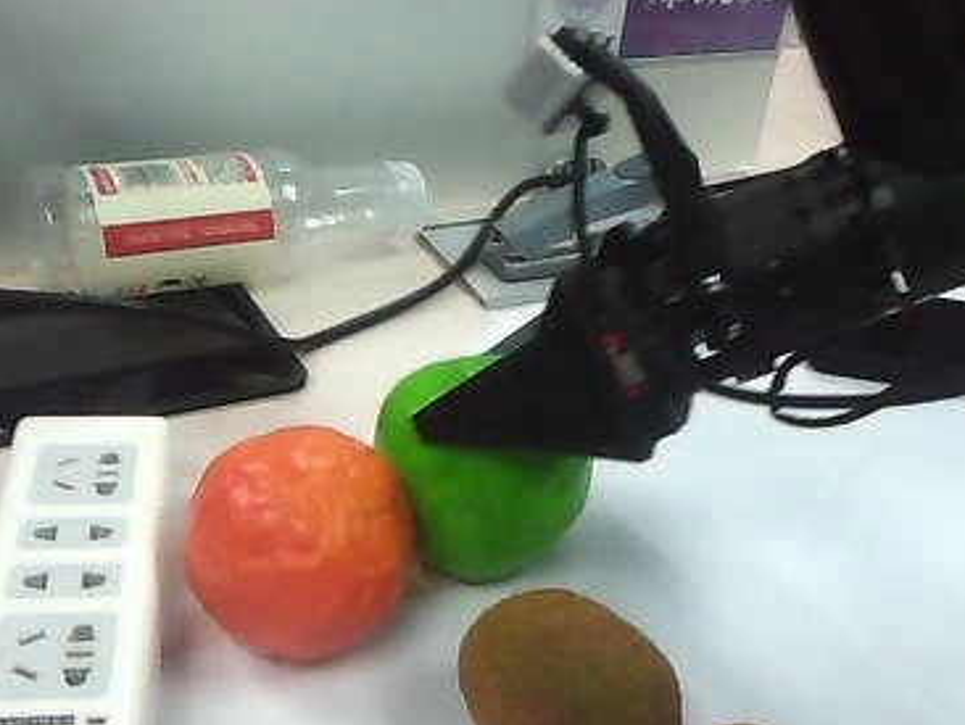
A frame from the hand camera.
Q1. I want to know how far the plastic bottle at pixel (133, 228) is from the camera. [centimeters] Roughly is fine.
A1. 54

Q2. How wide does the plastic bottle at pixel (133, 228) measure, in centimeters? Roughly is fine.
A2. 6

